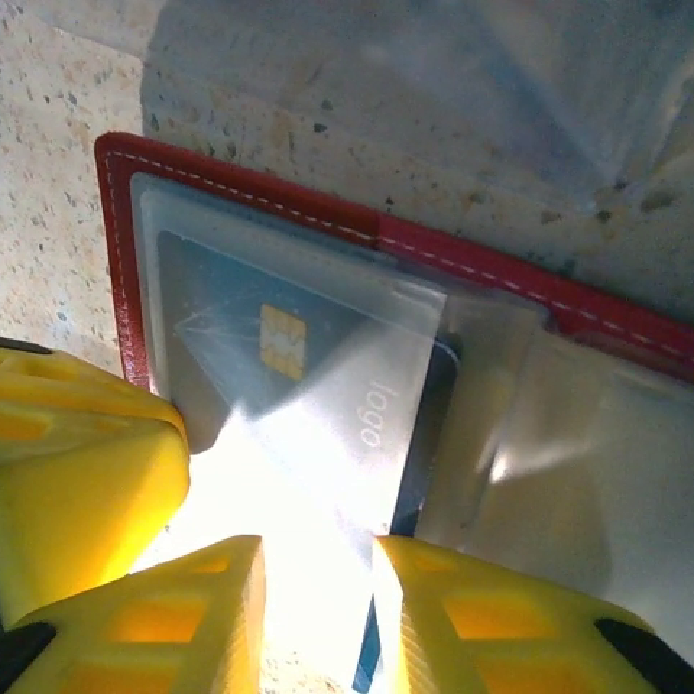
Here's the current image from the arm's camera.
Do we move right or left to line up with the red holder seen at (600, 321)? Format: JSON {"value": "right"}
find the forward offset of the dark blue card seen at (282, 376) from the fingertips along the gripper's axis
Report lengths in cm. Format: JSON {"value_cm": 0.8}
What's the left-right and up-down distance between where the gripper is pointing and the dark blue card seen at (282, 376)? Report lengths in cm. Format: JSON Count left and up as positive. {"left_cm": 0.6, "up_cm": 3.0}
